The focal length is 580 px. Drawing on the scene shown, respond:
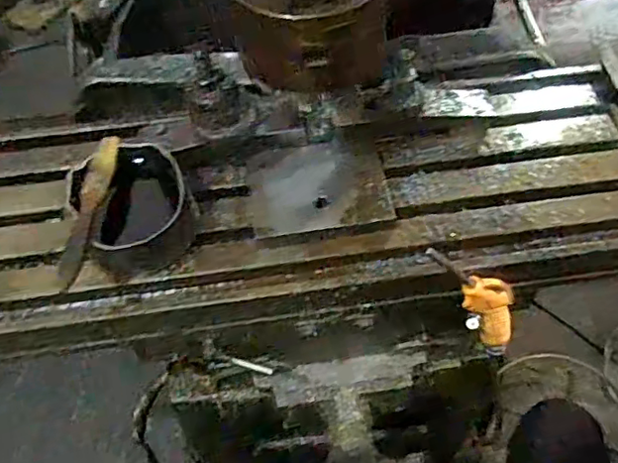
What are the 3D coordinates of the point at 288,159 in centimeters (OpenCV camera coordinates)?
(-1.9, -7.0, 56.3)

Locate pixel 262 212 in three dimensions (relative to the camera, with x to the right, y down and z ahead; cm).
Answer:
(-4.2, -1.8, 54.1)

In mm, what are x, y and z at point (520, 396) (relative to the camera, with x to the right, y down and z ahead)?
(420, 326, 1149)

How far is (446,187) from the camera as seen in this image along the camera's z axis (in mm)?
568

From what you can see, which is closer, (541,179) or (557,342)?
(541,179)

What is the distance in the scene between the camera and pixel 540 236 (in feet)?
1.771

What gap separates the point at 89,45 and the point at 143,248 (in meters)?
0.372

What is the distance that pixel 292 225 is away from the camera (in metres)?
0.535

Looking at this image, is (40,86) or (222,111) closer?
(222,111)

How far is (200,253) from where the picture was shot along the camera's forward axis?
542 mm

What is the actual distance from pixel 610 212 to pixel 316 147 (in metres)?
0.290

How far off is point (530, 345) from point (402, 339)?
35.76 inches

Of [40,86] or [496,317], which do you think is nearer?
[496,317]

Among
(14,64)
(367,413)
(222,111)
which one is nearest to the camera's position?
(222,111)

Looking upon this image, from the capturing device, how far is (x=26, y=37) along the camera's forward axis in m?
1.514

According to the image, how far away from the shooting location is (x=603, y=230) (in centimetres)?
54.2

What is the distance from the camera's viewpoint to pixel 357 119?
0.569 meters

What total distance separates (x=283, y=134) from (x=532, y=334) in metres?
1.099

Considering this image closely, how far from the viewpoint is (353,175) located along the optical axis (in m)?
0.549

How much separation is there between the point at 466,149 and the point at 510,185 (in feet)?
0.186

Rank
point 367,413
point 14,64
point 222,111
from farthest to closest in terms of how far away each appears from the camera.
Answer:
1. point 14,64
2. point 367,413
3. point 222,111

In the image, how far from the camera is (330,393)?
63.6 centimetres

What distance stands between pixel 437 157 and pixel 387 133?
0.057m
